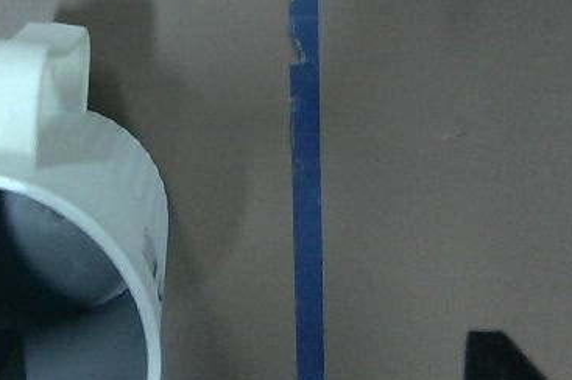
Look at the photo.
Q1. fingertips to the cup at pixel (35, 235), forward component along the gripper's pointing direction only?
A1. The cup at pixel (35, 235) is 0.092m ahead.

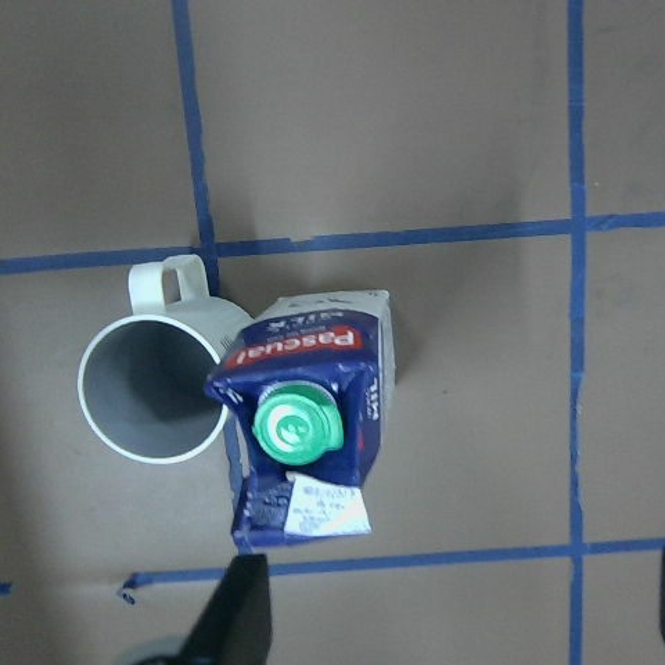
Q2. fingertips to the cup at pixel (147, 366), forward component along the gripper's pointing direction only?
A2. The cup at pixel (147, 366) is 0.254m ahead.

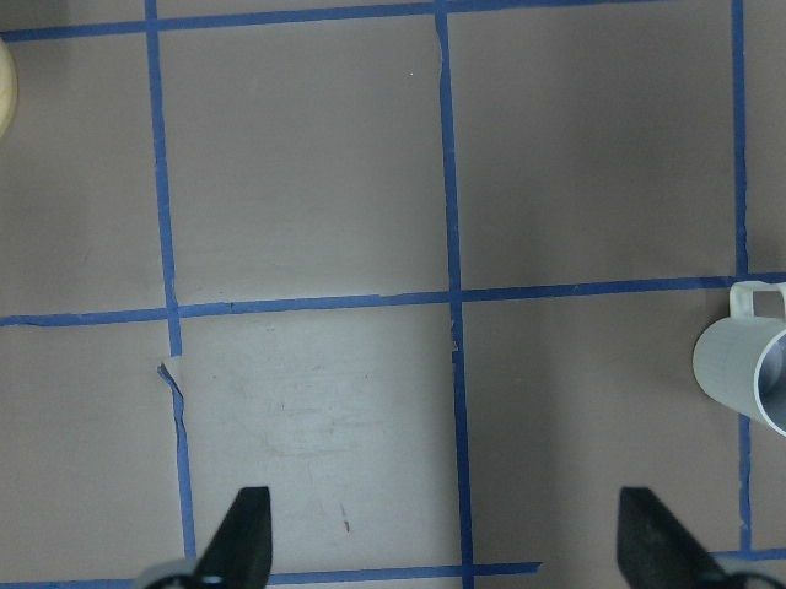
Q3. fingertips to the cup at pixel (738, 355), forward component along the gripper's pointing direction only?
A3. The cup at pixel (738, 355) is 0.253m ahead.

